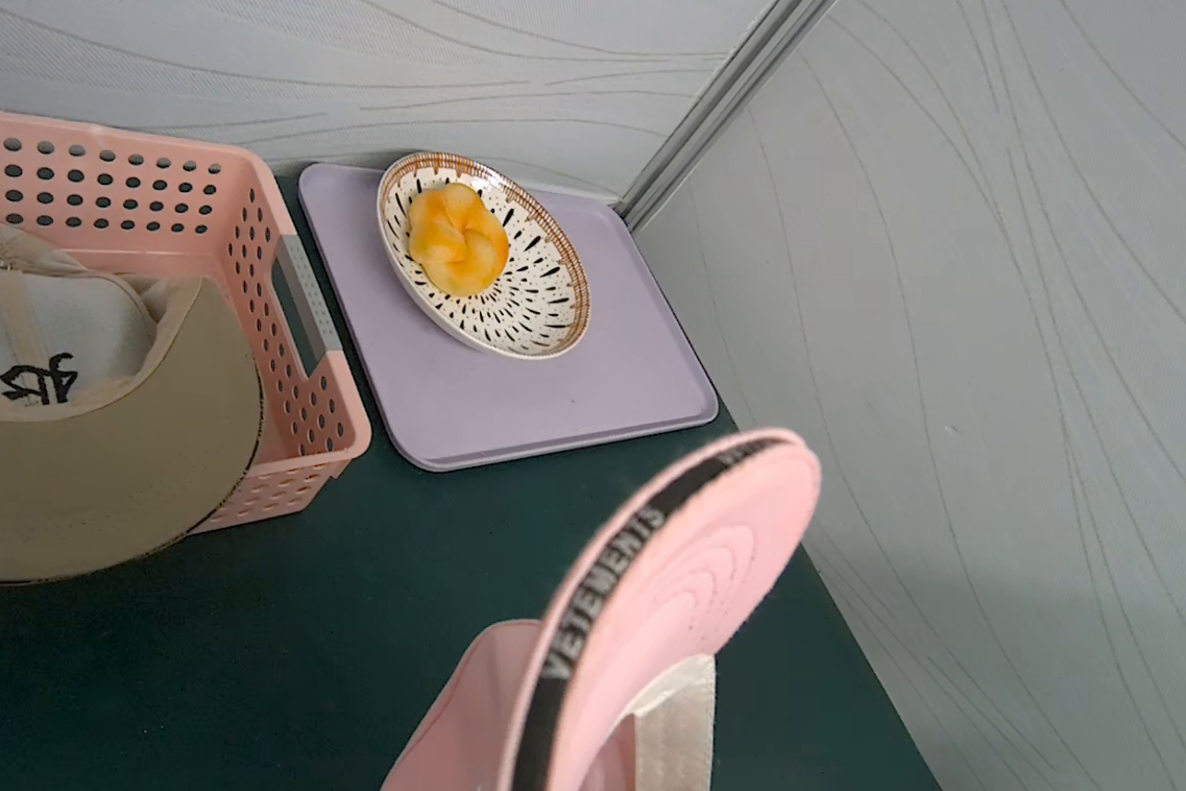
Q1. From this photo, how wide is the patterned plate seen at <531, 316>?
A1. approximately 8.0 inches

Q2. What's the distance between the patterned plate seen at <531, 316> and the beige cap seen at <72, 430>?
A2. approximately 15.5 inches

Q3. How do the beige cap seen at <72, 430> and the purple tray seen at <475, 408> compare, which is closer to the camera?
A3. the beige cap

